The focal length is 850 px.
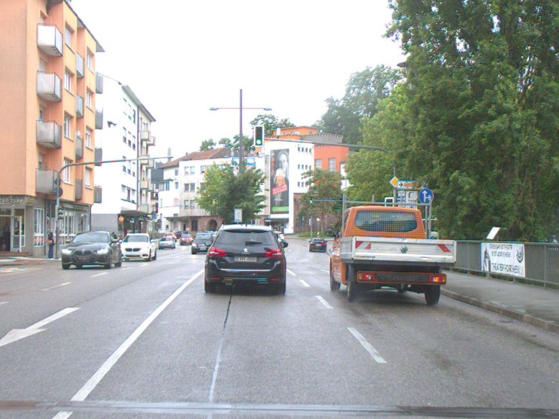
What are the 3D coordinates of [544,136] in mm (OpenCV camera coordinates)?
(11468, -2993, 37234)

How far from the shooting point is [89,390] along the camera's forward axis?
7527 millimetres

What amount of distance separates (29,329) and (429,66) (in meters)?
29.2

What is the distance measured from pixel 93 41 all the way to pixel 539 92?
3961cm

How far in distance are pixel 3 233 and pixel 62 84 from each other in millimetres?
10737

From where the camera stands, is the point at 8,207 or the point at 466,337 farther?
the point at 8,207

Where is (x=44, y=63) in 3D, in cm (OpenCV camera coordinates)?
(-1528, -906, 5546)

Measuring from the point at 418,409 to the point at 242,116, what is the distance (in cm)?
5718

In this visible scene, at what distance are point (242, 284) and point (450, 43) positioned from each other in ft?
80.6

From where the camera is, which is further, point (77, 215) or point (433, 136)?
point (77, 215)

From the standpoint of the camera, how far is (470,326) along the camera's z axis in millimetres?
12435

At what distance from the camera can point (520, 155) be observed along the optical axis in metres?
40.7

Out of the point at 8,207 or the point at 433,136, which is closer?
the point at 433,136

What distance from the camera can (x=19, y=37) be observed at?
50.6m

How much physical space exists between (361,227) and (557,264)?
4.92m

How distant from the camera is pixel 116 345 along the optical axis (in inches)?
393

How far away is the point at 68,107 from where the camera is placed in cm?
5732

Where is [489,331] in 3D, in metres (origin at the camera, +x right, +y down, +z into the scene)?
(2.94, 1.63, 11.99)

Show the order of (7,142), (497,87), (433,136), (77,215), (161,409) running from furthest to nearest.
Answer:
(77,215) > (7,142) > (433,136) > (497,87) > (161,409)

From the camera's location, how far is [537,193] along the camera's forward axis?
40663 millimetres

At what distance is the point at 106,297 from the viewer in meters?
16.0

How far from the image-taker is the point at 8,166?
5039 cm

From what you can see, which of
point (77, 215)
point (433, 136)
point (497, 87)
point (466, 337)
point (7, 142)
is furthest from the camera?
point (77, 215)
